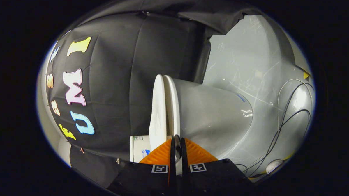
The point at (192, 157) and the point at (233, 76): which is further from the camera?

The point at (233, 76).

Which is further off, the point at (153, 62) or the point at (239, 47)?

The point at (153, 62).

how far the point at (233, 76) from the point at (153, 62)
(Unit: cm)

52.5 cm.

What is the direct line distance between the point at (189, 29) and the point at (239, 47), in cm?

43.9 cm.

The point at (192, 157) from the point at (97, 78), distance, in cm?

78.8 cm.

